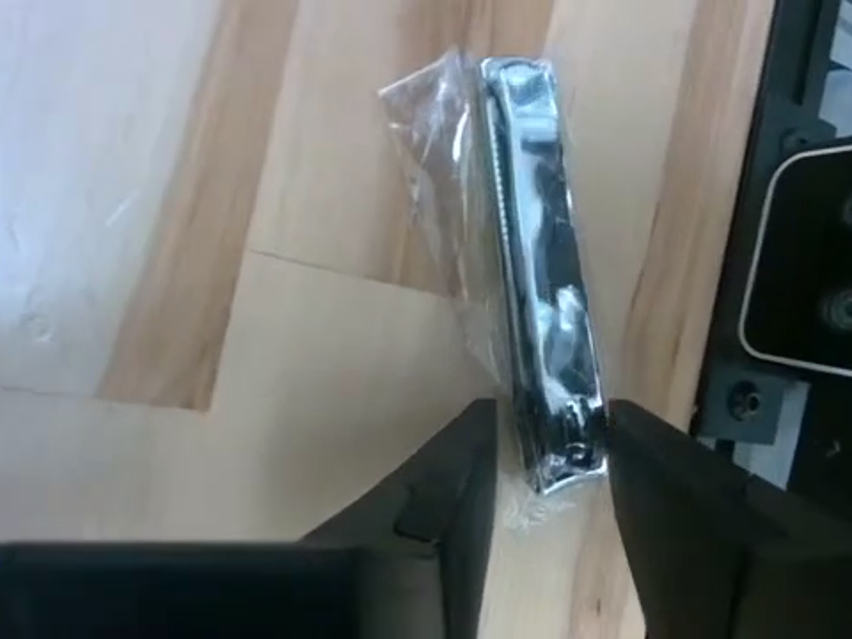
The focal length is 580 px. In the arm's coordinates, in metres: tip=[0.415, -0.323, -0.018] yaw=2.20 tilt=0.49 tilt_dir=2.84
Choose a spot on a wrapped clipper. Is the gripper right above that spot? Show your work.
Wrapped clipper: pixel (535, 355)
Spot straight below the gripper: (558, 425)
Error right in the image: about -0.012 m
Error up in the image: about 0.015 m
Image right, in the arm's axes = (cos(yaw), sin(yaw)) = (cos(2.20), sin(2.20)) = (-0.589, 0.808)
Image up, in the arm's axes = (-sin(yaw), cos(yaw)) = (-0.808, -0.589)
Move = error right * image right + error up * image up = -0.012 * (-0.589, 0.808) + 0.015 * (-0.808, -0.589) = (-0.005, -0.019) m
Target = tip + move = (0.415, -0.323) + (-0.005, -0.019) = (0.410, -0.342) m
Length of the move = sqrt((-0.005)^2 + (-0.019)^2) = 0.01965 m
Lined up (within 0.02 m)? 0.01965 < 0.02, so yes
